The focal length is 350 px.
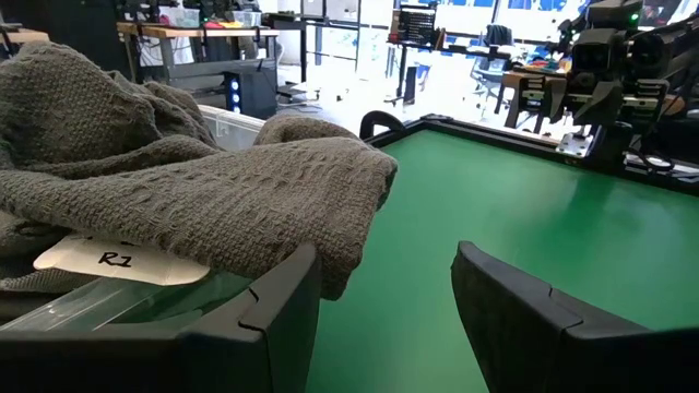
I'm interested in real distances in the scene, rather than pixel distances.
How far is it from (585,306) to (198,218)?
0.112 m

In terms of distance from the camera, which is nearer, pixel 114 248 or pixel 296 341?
pixel 296 341

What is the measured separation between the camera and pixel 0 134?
0.137 meters

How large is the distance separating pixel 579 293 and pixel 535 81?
320 millimetres

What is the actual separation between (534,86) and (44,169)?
0.554 m

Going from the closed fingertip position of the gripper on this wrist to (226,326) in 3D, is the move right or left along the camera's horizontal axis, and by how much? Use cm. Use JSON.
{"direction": "left", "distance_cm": 3.1}

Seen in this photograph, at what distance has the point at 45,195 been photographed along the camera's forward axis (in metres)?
0.114

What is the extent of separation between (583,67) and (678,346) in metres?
0.558

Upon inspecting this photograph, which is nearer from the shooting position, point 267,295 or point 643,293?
point 267,295

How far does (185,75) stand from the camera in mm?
2916

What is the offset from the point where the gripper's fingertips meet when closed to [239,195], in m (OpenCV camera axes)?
(-0.052, -0.020, 0.022)

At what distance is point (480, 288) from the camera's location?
0.282 feet

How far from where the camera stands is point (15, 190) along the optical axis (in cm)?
11.4

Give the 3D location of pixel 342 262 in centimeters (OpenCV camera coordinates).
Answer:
(-0.4, 2.2, 12.5)

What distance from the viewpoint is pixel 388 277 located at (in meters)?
0.334

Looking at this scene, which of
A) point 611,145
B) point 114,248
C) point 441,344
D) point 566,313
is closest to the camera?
point 566,313

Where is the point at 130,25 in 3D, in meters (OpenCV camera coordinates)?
(-1.514, -1.187, 2.383)

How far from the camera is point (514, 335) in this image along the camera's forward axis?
0.072 metres

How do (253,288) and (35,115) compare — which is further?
(35,115)

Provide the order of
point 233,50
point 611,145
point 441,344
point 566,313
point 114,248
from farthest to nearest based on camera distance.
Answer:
point 233,50, point 611,145, point 441,344, point 114,248, point 566,313

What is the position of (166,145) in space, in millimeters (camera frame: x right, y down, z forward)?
(-85, -25, 161)

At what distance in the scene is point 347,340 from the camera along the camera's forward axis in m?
0.271

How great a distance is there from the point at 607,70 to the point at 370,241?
39.7 cm

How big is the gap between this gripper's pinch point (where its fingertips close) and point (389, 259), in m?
0.255

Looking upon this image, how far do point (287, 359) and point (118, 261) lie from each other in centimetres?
7.7

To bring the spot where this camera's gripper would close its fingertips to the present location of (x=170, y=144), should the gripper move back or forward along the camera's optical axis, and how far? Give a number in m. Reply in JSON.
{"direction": "forward", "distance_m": 0.052}

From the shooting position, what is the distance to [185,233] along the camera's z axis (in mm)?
117
